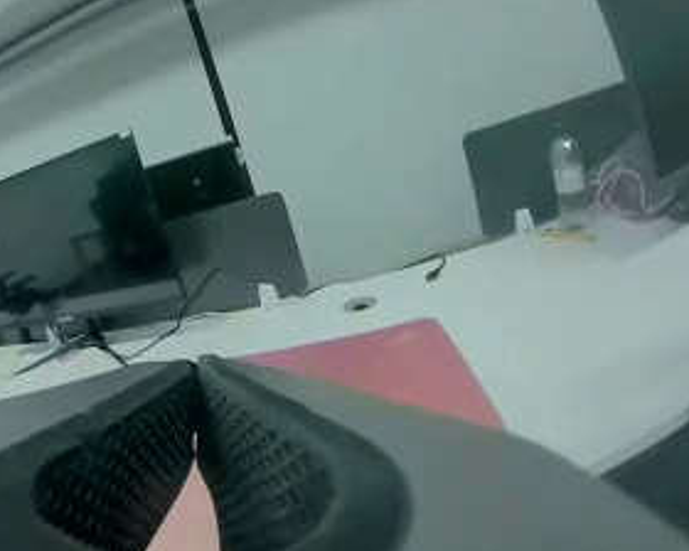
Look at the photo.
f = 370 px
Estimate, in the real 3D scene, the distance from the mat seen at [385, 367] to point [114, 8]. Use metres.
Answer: 1.330 m
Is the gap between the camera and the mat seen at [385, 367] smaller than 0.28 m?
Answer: nope
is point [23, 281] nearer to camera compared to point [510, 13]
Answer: yep
